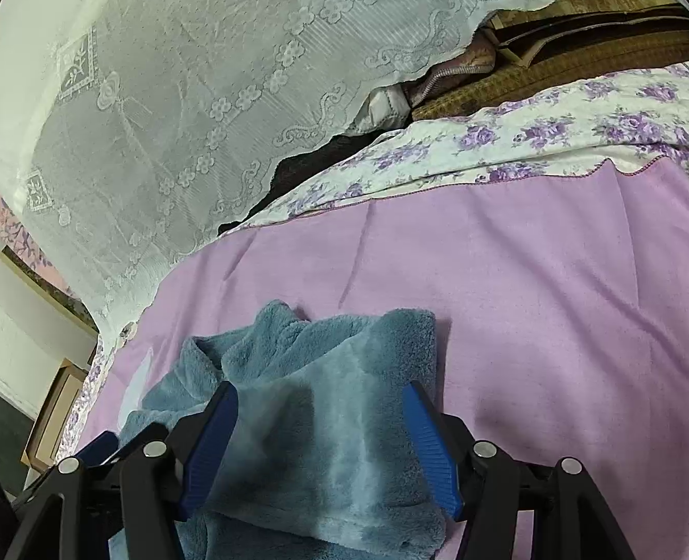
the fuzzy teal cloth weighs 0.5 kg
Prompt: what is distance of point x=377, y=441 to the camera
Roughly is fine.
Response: 141 millimeters

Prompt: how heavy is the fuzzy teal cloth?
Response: the fuzzy teal cloth weighs 0.5 kg.

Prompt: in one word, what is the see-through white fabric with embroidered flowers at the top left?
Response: curtain

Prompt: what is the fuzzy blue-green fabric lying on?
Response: a light purple sheet

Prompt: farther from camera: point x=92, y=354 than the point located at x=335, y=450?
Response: Yes

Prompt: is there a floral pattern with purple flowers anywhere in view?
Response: yes, there is

